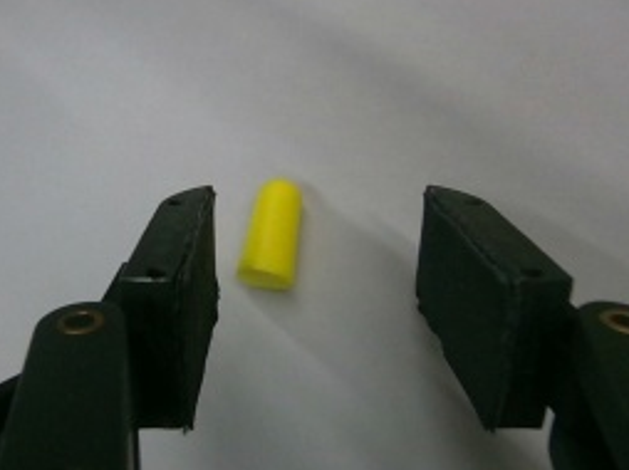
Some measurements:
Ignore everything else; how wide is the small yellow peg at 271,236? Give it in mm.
11mm

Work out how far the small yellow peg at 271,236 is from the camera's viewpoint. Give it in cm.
11.7cm

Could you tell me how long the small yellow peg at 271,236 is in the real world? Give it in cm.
2.5cm

